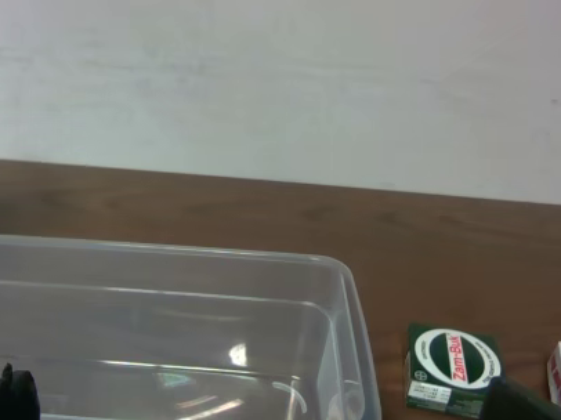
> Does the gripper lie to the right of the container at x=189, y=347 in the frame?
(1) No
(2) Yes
(2)
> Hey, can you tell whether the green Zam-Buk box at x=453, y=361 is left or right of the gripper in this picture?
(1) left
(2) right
(2)
